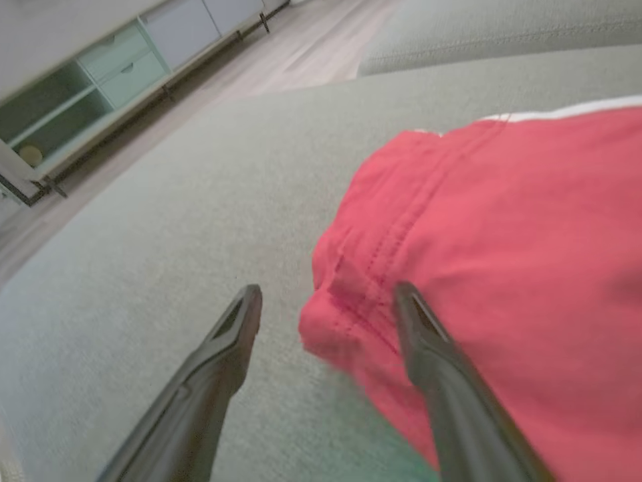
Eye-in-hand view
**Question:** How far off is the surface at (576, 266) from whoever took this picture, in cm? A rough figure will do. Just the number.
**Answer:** 8

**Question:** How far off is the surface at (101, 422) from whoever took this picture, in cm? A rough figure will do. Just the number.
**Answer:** 18

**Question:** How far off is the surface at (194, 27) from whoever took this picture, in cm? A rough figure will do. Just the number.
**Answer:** 219

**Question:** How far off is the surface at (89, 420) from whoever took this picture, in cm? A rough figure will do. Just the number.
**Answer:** 19

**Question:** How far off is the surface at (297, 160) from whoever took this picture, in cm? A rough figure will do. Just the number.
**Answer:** 28

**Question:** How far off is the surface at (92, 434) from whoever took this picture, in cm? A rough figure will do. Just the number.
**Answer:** 18

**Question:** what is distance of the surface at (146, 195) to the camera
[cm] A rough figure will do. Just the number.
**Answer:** 36

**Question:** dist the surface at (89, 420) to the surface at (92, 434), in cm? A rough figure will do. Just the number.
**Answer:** 1

